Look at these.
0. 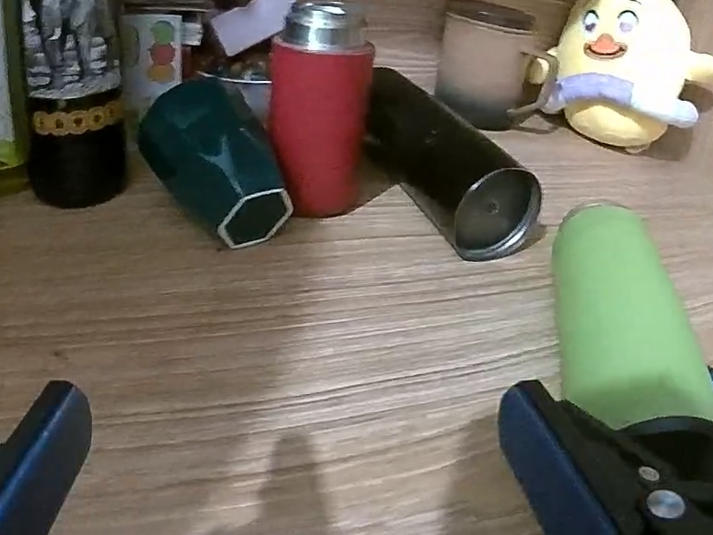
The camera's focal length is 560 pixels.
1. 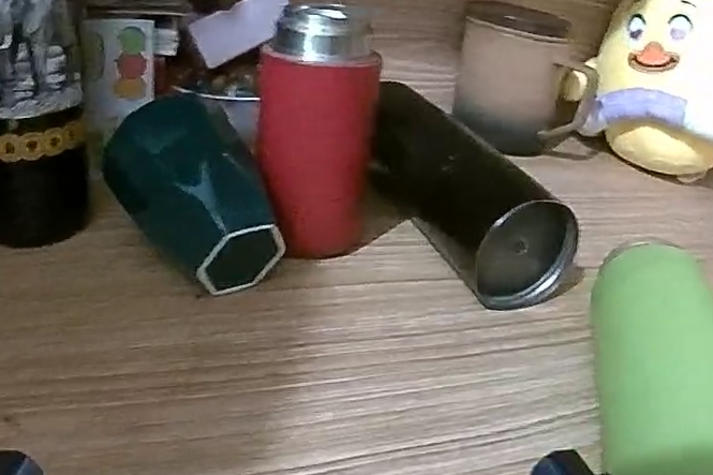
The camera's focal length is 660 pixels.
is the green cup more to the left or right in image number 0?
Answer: left
